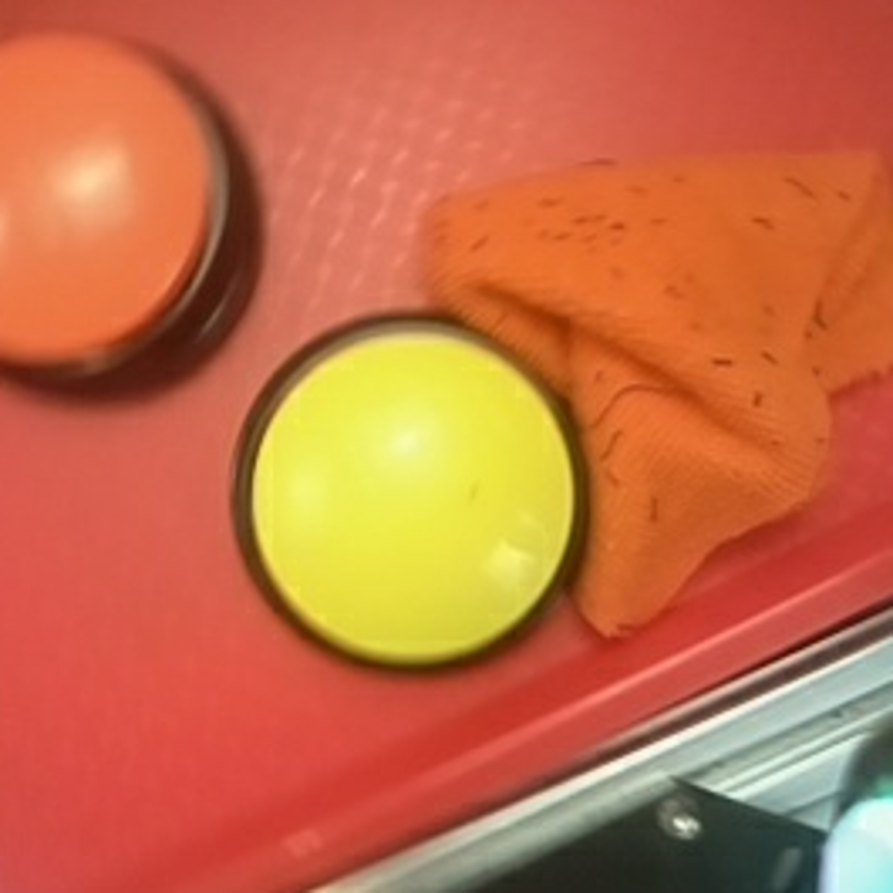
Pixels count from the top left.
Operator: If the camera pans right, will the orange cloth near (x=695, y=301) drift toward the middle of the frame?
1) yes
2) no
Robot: 1
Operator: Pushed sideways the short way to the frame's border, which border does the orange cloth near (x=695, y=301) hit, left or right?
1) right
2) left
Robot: 1
